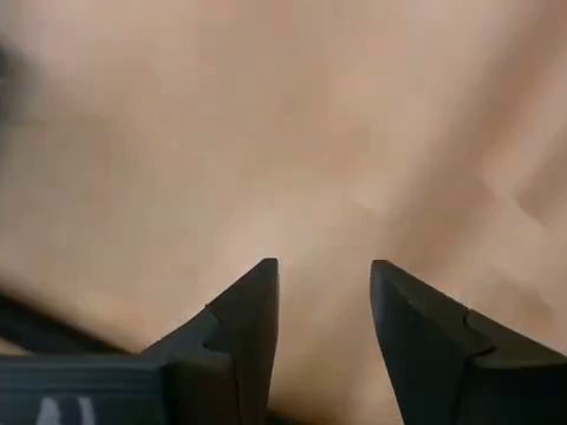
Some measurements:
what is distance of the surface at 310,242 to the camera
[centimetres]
About 23.6 centimetres from the camera.
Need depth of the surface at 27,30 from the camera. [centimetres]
It's roughly 20.9 centimetres from the lens.
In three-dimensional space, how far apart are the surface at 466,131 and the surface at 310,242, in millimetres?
Somewhere around 110 millimetres.
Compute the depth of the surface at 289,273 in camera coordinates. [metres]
I'd say 0.243 metres.
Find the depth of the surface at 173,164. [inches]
8.9 inches or so.
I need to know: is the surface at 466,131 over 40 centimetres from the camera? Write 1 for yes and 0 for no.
0
